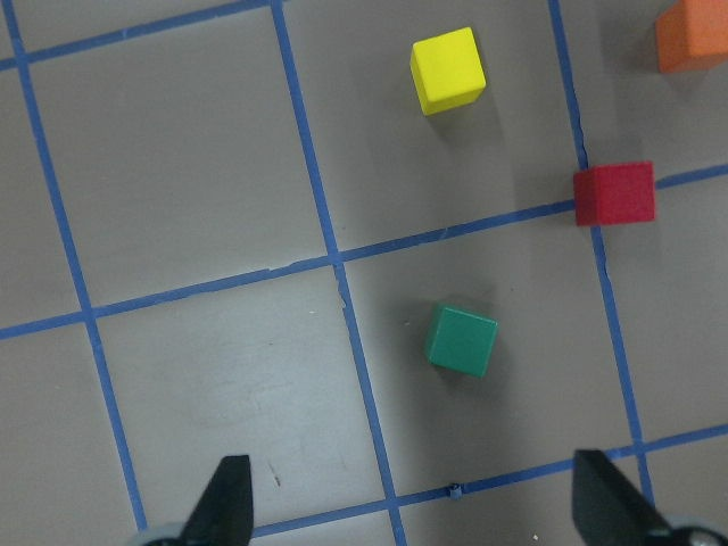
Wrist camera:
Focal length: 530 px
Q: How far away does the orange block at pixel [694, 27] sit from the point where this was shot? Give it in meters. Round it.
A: 0.42
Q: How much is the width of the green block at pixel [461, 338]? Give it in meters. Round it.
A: 0.05
